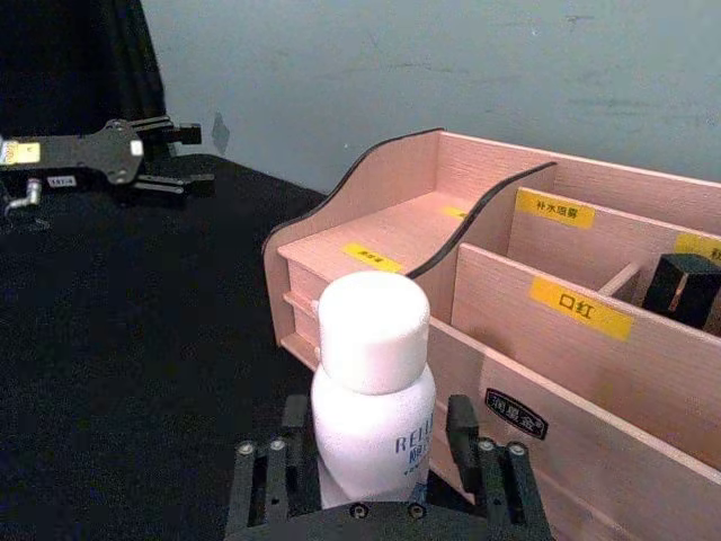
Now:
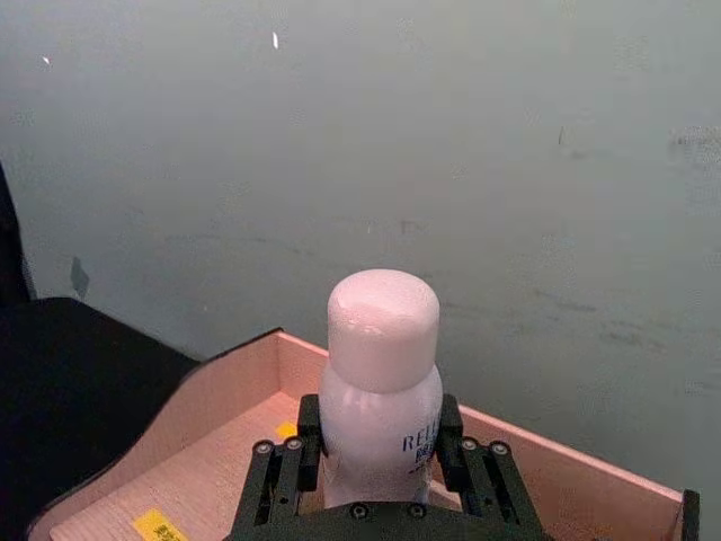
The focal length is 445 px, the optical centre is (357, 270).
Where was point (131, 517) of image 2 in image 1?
[337, 246]
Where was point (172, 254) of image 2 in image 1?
[316, 93]
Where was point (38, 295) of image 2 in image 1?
[179, 153]
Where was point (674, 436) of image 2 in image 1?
out of view
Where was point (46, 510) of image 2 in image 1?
[275, 232]
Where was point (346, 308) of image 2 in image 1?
moved
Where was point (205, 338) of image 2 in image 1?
[343, 176]
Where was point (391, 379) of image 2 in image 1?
moved
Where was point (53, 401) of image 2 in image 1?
[221, 217]
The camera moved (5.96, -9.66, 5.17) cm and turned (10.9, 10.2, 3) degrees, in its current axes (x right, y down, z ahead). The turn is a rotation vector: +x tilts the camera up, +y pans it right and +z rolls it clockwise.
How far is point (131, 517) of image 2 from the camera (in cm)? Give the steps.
Match in image 1: (337, 246)
Lens distortion: small
Corrected for the turn = (337, 246) rotated by (-10.9, -10.2, -3) degrees = (256, 335)
Parallax in y = 335 - 517 = -182 px
Pixels from centre = 335 - 270 = 65 px
Depth = (focal length · move down - pixels from centre · move ahead) / parallax = (445 · (-9.66) - 65 · 5.17) / (-182) = (-4298.7 - 336.05) / (-182) = -4634.75 / (-182) = 25.5 cm
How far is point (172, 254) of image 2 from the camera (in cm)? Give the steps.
Match in image 1: (316, 93)
Lens distortion: small
Corrected for the turn = (316, 93) rotated by (-10.9, -10.2, -3) degrees = (231, 185)
Parallax in y = 185 - 254 = -69 px
Pixels from centre = 185 - 270 = -85 px
Depth = (focal length · move down - pixels from centre · move ahead) / parallax = (445 · (-9.66) - (-85) · 5.17) / (-69) = (-4298.7 - (-439.45)) / (-69) = -3859.25 / (-69) = 55.9 cm
